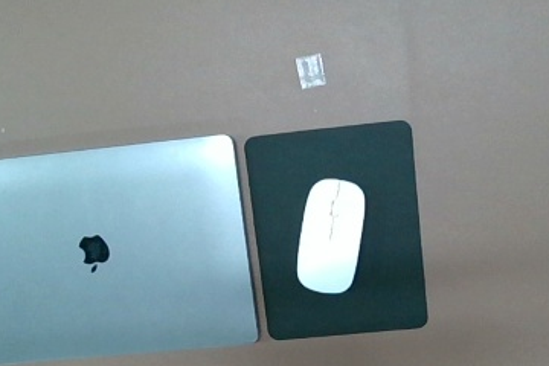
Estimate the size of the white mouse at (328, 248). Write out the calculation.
Real size: about 11.2 cm
Endpoints: (322, 291), (339, 180)
Apparent size = sqrt((339 - 322)^2 + (291 - 180)^2) = 112 px
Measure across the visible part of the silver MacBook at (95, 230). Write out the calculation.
Real size: about 21.0 cm
Endpoints: (86, 151), (109, 354)
Apparent size = sqrt((109 - 86)^2 + (354 - 151)^2) = 204 px
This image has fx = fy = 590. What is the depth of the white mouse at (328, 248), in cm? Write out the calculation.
Depth = focal length * real size / apparent size = 590 * 11.2 / 112 = 59.0 cm
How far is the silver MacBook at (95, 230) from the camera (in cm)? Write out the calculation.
Depth = focal length * real size / apparent size = 590 * 21.0 / 204 = 60.7 cm
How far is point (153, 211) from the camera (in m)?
0.58
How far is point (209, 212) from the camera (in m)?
0.58
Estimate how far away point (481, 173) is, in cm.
57.2
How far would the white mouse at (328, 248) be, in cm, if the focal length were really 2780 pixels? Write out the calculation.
Depth = focal length * real size / apparent size = 2780 * 11.2 / 112 = 278.0 cm
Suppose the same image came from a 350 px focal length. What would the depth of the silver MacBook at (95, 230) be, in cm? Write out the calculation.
Depth = focal length * real size / apparent size = 350 * 21.0 / 204 = 36.0 cm
